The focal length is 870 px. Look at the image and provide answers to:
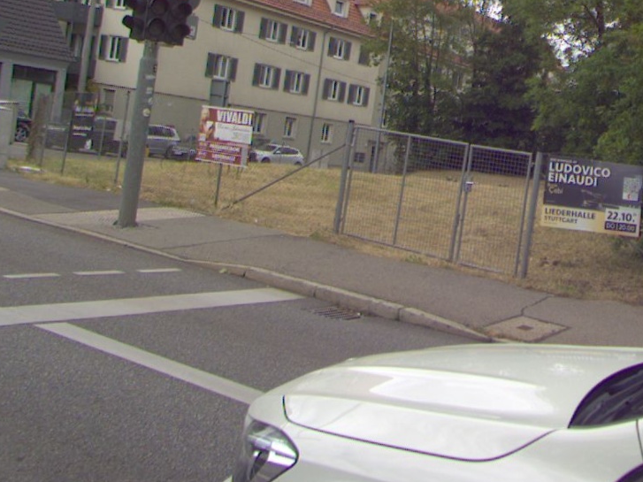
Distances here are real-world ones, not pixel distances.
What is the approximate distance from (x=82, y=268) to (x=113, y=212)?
4.23 metres

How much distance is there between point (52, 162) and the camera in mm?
21644

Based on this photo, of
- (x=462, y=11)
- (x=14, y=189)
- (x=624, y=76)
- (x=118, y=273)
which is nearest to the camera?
(x=118, y=273)

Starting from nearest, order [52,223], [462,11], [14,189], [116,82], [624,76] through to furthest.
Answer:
[624,76], [52,223], [14,189], [462,11], [116,82]

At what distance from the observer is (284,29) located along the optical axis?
57177 millimetres

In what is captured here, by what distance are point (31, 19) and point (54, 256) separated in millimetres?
40306

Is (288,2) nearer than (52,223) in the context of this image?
No

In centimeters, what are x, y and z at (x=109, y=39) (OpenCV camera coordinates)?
(-1195, -1129, 5253)

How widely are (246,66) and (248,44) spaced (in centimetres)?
137

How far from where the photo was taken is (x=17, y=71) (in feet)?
160

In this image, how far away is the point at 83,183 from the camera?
53.0 feet

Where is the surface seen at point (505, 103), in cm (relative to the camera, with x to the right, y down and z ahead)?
(941, -678, 4357)

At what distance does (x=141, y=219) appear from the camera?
12.9 meters

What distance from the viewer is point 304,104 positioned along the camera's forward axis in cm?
6003

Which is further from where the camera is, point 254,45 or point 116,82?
point 254,45

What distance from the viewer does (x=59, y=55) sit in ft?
152

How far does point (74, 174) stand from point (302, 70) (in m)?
42.6

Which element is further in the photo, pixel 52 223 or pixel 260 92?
pixel 260 92

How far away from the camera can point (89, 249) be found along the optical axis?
10.5m

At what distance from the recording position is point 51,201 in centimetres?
1377

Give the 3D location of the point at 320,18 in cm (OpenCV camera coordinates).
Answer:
(4, -1450, 5908)

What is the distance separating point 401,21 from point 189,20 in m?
31.6

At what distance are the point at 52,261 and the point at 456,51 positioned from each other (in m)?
35.3
